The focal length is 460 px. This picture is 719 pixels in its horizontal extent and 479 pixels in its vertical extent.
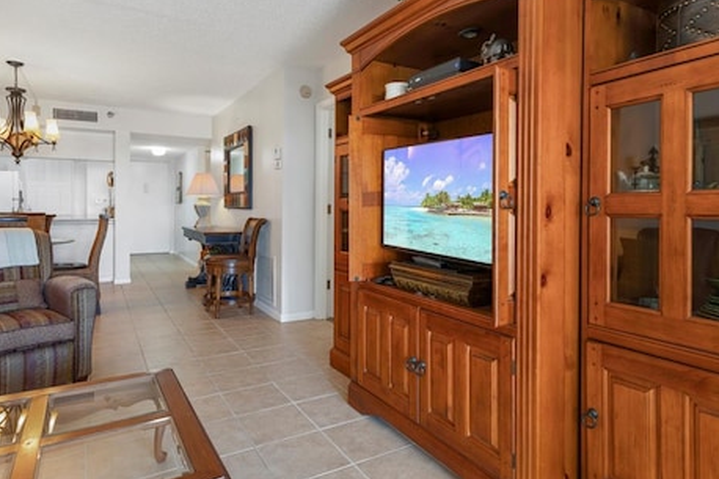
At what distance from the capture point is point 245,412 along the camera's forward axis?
2563 millimetres

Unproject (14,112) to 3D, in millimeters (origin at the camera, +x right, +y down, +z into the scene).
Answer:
(-3482, -1285, 4581)

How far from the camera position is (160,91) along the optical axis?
5.68m

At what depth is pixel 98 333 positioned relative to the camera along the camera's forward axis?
4.06 meters

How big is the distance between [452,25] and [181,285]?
5.64 meters

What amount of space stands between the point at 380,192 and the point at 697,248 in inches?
58.2

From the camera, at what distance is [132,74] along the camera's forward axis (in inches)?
194

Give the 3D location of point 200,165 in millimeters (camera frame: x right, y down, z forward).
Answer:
(-3059, -1416, 8790)

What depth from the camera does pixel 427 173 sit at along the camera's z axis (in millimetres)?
2183

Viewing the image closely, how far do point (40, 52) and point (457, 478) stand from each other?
15.9 feet

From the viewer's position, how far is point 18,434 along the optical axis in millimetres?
1472

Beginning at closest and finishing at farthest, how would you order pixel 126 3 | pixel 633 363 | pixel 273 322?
1. pixel 633 363
2. pixel 126 3
3. pixel 273 322

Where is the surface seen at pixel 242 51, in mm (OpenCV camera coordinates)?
(-1063, -1708, 4168)

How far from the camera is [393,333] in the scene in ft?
7.50

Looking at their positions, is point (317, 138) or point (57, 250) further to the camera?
point (57, 250)

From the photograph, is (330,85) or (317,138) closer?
(330,85)

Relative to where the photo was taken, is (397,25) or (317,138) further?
(317,138)

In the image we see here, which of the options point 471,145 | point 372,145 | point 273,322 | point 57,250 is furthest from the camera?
point 57,250

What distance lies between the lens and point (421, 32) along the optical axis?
2191mm

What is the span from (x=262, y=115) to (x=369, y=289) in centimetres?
338

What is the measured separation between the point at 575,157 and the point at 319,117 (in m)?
3.40

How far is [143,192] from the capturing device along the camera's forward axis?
33.6ft

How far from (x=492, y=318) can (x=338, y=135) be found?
216 cm
